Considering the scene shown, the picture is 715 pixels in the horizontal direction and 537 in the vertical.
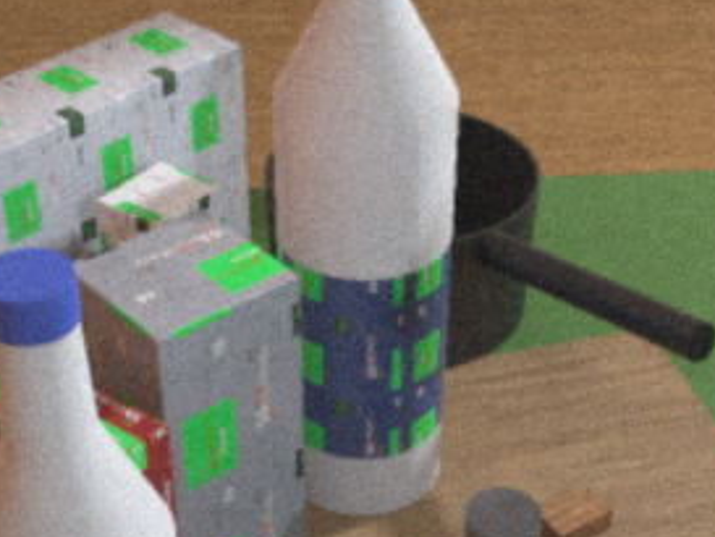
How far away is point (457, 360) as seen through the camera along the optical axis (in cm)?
92.2

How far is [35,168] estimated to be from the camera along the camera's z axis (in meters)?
0.724

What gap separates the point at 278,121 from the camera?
0.711 metres

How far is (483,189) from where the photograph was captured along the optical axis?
1.009 metres

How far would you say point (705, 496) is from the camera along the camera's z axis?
0.828m

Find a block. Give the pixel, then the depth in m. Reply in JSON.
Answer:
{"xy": [574, 519], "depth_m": 0.791}

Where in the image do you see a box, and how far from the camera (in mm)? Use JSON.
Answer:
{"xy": [221, 409], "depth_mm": 646}

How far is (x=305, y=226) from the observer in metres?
0.724
